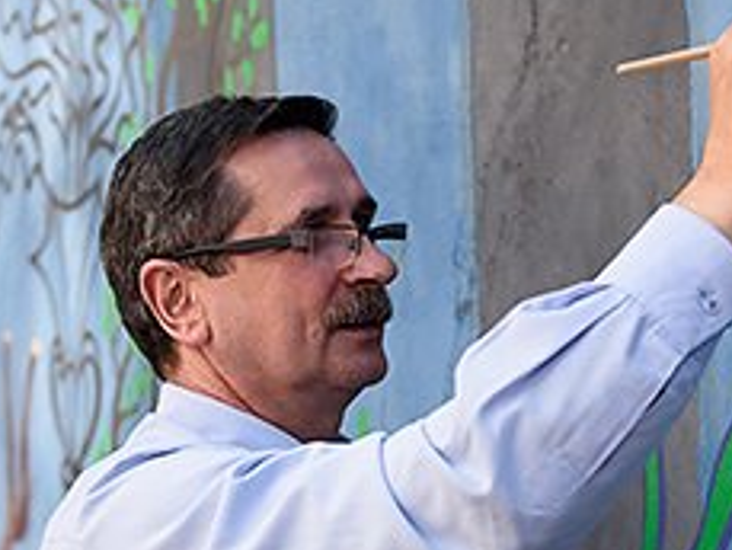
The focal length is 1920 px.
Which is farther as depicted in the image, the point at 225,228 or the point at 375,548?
the point at 225,228

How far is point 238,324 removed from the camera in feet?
6.33

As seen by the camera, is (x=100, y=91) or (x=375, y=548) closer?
(x=375, y=548)

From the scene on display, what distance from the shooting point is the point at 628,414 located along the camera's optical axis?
60.0 inches

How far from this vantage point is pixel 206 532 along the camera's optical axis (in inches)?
66.6

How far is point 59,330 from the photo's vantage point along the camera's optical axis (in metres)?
3.86

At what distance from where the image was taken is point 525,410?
1525 millimetres

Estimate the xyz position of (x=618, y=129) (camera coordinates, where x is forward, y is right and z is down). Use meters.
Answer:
(2.17, 0.28, -0.16)

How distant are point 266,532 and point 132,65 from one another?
1990mm

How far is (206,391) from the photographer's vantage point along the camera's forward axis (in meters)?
1.96

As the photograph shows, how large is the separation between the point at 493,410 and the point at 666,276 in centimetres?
18

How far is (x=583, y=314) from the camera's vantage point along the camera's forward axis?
1.55 metres

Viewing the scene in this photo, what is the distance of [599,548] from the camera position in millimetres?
2220

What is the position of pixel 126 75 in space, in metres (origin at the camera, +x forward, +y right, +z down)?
(3.54, -0.44, -0.37)

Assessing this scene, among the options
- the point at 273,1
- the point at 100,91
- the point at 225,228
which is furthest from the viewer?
the point at 100,91

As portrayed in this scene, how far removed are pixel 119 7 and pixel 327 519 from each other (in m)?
2.14

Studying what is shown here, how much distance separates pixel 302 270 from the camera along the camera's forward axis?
1902 mm

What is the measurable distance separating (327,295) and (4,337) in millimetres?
2449

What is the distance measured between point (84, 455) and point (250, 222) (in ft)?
6.09

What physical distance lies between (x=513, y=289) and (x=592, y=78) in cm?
31

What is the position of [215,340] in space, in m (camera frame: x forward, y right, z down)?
(1.95, -0.15, 0.07)

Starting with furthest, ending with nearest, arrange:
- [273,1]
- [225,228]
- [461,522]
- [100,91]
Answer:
1. [100,91]
2. [273,1]
3. [225,228]
4. [461,522]

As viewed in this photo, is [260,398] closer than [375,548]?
No
